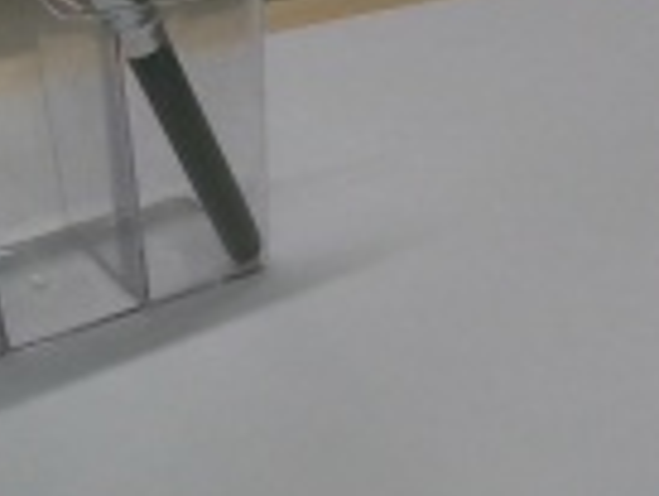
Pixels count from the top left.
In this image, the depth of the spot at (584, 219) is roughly 35 centimetres.
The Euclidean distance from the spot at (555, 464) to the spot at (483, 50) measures 28 centimetres.
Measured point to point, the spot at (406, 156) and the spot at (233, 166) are 11 centimetres apart.
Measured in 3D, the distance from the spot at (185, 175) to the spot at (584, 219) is 14 centimetres.
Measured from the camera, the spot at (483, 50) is 49 centimetres away.
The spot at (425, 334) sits 29 centimetres from the camera.
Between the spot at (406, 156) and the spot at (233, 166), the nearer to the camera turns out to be the spot at (233, 166).
